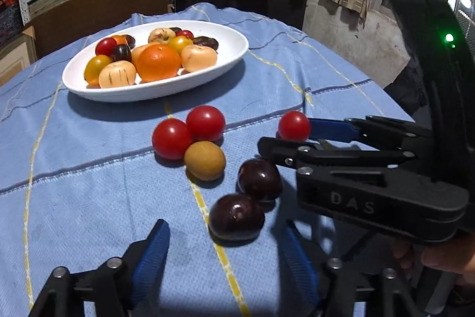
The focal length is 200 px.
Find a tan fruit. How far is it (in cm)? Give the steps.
Position in the image: (204, 160)
Edges: (183, 161), (225, 161)
Span in the image = 225 − 183 = 42 px
Actual span ≈ 2.9 cm
Depth = focal length × actual span ÷ span in the image = 200 × 2.9 ÷ 42 = 13.8 cm
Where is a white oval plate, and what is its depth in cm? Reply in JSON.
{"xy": [227, 54], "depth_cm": 24.7}
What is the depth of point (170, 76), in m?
0.186
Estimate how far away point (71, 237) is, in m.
0.109
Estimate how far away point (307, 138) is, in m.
0.160
